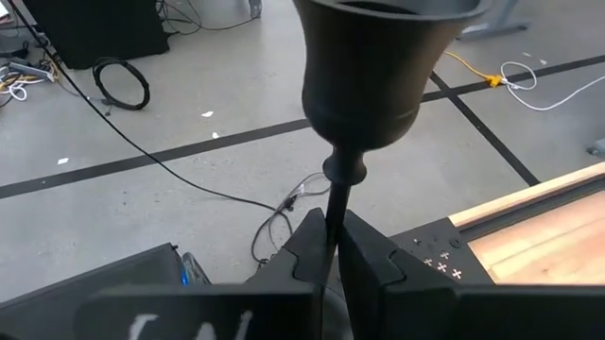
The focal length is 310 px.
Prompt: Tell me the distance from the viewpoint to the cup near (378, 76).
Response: 0.06 m.

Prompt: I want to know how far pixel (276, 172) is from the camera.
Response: 1.49 m.

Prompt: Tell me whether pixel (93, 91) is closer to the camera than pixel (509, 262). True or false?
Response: False.

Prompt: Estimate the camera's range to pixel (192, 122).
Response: 1.65 m.

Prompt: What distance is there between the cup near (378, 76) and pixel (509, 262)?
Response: 0.42 m.

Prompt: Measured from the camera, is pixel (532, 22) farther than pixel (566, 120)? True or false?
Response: True.

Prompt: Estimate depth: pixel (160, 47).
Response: 1.98 m.

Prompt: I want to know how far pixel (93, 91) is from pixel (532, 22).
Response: 3.39 m.

